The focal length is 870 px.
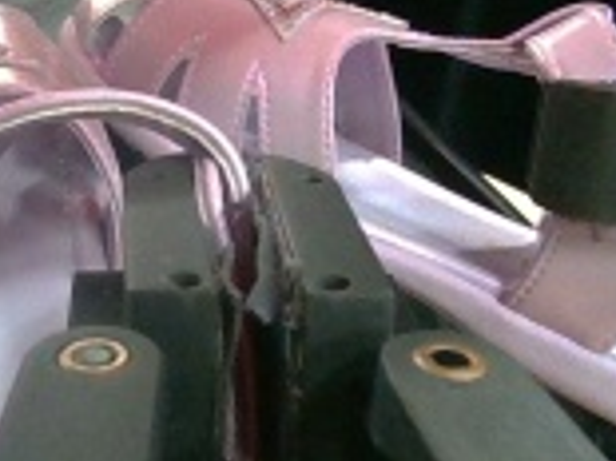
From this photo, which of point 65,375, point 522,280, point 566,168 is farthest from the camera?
point 522,280

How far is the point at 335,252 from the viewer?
0.304 feet

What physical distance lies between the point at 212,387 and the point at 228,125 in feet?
0.30

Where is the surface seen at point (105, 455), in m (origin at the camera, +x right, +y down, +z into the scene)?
(-0.015, 0.017, 0.063)

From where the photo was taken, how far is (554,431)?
0.07m

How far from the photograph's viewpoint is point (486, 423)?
71 millimetres

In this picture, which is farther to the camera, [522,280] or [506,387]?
[522,280]

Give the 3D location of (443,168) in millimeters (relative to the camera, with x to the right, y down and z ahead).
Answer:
(42, -20, 289)

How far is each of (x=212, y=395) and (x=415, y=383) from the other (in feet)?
0.07

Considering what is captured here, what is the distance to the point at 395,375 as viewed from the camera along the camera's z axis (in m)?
0.08

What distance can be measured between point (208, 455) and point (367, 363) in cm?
1.8

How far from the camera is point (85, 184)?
5.50 inches

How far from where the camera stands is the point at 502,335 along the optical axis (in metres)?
0.18

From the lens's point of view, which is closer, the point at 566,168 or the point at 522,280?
the point at 566,168

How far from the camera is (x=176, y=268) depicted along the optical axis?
0.295ft

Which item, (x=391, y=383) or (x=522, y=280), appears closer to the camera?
(x=391, y=383)

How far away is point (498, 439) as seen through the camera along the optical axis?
0.227 feet

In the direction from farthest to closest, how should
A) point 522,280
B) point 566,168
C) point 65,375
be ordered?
point 522,280 > point 566,168 > point 65,375

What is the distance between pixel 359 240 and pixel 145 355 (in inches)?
1.17

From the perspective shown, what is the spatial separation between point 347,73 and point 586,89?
0.05 metres

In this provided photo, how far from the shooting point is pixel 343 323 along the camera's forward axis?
0.277 ft

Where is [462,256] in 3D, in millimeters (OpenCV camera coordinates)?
(31, 5, 188)
